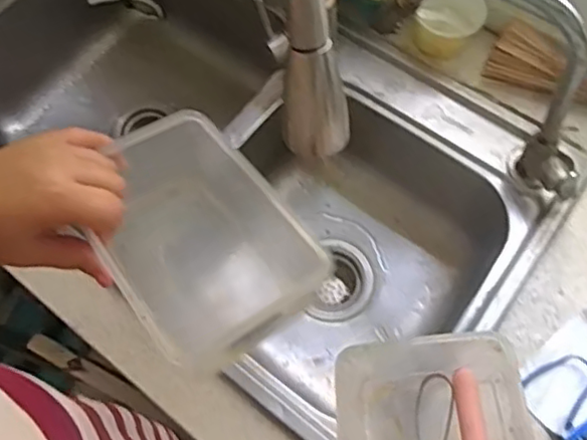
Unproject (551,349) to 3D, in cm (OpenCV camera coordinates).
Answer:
(25.2, 12.2, 63.5)

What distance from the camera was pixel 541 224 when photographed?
2.234 feet

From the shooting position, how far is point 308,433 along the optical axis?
609 millimetres

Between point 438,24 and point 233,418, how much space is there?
0.49 metres

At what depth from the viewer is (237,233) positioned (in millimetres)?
838

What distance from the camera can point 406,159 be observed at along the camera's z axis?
85.3 cm

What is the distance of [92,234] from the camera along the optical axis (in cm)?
40.5

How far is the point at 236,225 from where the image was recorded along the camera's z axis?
2.739 feet

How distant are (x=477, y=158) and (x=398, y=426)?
14.35 inches

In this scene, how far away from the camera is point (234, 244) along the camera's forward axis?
2.760ft

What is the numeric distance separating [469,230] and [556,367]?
230 mm

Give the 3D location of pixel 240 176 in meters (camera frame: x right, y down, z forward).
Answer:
(-0.070, -0.062, 0.818)

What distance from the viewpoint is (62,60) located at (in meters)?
0.97

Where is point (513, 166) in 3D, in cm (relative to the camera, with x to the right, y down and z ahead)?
(25.0, -6.6, 71.5)

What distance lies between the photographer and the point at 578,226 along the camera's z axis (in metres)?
0.68
